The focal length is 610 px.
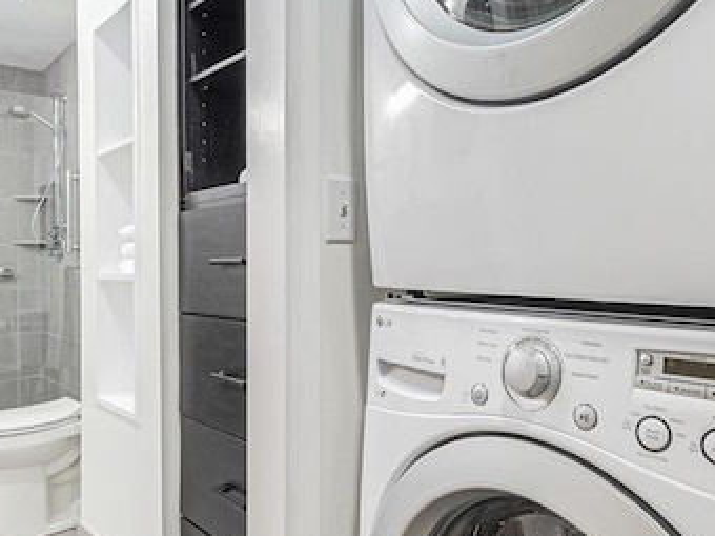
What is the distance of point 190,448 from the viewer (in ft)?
5.31

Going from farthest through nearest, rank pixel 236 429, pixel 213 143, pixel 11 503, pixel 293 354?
pixel 11 503 > pixel 213 143 > pixel 236 429 > pixel 293 354

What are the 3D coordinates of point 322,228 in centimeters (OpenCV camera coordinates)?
(-5, -6, 92)

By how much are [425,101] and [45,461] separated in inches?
90.8

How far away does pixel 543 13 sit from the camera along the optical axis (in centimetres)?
68

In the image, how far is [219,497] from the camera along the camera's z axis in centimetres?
147

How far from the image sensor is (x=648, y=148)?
0.57 m

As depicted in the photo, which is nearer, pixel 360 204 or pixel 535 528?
pixel 535 528

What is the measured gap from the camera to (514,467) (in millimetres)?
632

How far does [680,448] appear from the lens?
52 centimetres

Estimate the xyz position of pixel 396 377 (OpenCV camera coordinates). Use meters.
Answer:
(0.05, 0.15, 0.82)

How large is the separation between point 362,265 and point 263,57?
350mm

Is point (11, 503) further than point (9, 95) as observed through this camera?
No

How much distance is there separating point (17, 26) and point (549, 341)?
3.56 metres

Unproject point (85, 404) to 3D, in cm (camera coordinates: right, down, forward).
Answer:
(-93, 47, 213)

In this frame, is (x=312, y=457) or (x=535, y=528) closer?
(x=535, y=528)

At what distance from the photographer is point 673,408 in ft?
1.75

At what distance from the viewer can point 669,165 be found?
1.81 feet

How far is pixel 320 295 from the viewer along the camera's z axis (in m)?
0.92

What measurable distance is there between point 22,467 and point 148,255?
125 cm

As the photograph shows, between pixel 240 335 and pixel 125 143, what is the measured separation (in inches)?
31.5

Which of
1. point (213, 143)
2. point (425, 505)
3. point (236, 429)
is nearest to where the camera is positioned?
point (425, 505)

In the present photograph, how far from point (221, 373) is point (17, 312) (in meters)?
2.65
